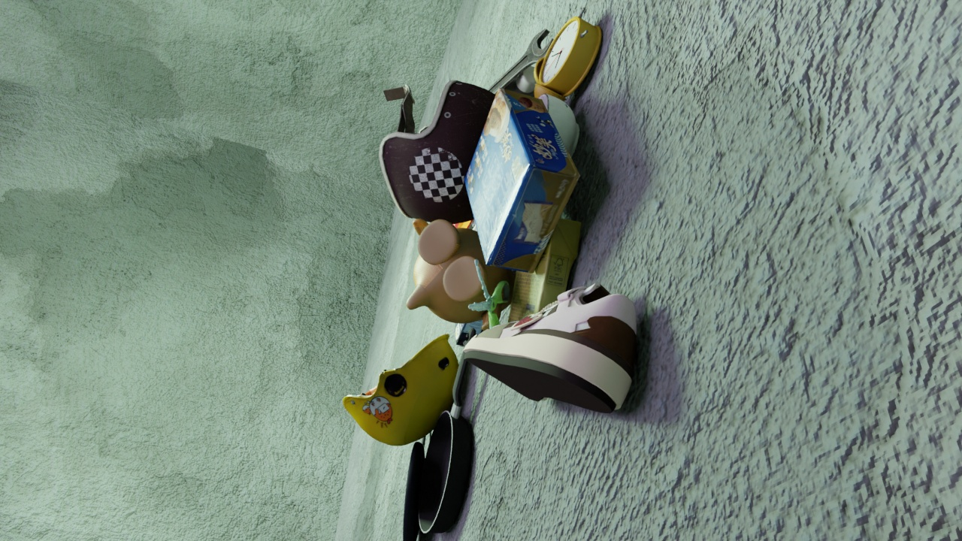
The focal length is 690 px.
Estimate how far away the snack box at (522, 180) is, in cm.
90.6
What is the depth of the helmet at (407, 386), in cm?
130.6
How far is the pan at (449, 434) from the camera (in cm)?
117.8
